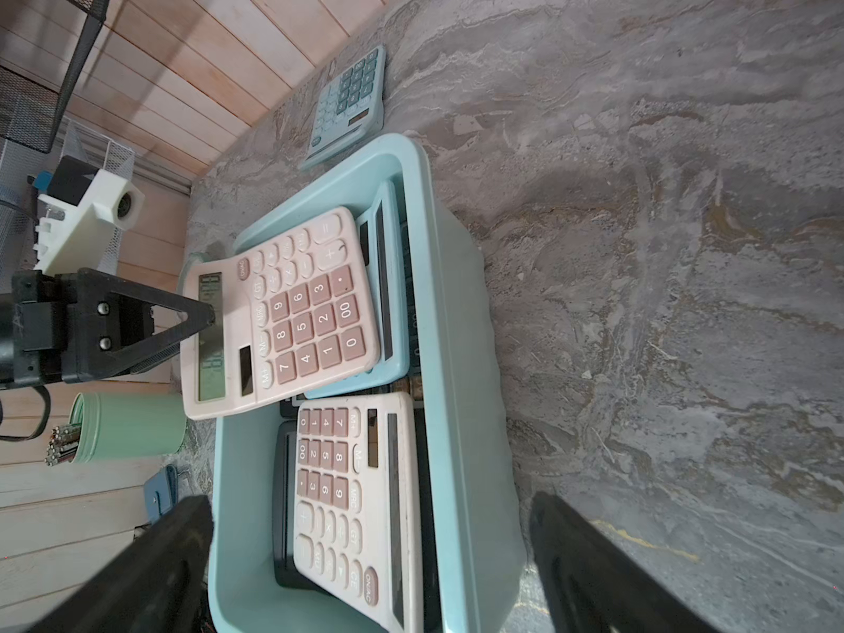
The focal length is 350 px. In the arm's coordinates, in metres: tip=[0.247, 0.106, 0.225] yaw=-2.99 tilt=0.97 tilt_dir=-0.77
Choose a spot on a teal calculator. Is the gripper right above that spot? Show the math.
Teal calculator: at (377, 222)
Where the gripper would land: (576, 450)
Gap right in the image ≈ -0.071 m
Gap up in the image ≈ 0.138 m
Image right, in the arm's axes = (cos(yaw), sin(yaw)) = (cos(-2.99), sin(-2.99)) = (-0.989, -0.151)
Image up, in the arm's axes = (-sin(yaw), cos(yaw)) = (0.151, -0.989)
Move = gap right × image right + gap up × image up = -0.071 × (-0.989, -0.151) + 0.138 × (0.151, -0.989) = (0.091, -0.126) m
Goal = tip + move = (0.247, 0.106) + (0.091, -0.126) = (0.338, -0.020) m
Length of the move = √(0.091² + (-0.126)²) = 0.155 m
Lined up (within 0.02 m)? 0.155 ≥ 0.02, so no
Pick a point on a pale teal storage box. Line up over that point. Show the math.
Pale teal storage box: at (476, 612)
Where the gripper would land: (576, 450)
Gap right in the image ≈ -0.016 m
Gap up in the image ≈ -0.054 m
Image right, in the arm's axes = (cos(yaw), sin(yaw)) = (cos(-2.99), sin(-2.99)) = (-0.989, -0.151)
Image up, in the arm's axes = (-sin(yaw), cos(yaw)) = (0.151, -0.989)
Move = gap right × image right + gap up × image up = -0.016 × (-0.989, -0.151) + (-0.054) × (0.151, -0.989) = (0.008, 0.056) m
Goal = tip + move = (0.247, 0.106) + (0.008, 0.056) = (0.255, 0.162) m
Length of the move = √(0.008² + 0.056²) = 0.057 m
Already lined up (within 0.02 m)? 0.057 ≥ 0.02, so no
